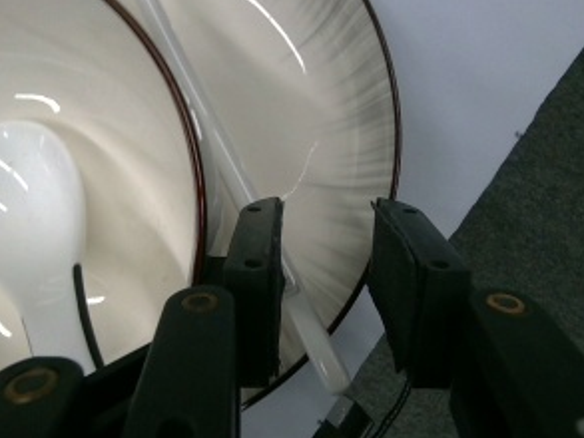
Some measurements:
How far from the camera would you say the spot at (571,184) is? It's about 77.0 cm away.
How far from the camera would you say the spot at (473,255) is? It's about 77.7 cm away.
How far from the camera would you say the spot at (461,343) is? It's about 7.3 cm away.
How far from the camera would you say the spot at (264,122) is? It's about 15.3 cm away.
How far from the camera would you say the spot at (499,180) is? It's about 77.6 cm away.
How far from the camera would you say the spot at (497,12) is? It's about 15.7 cm away.
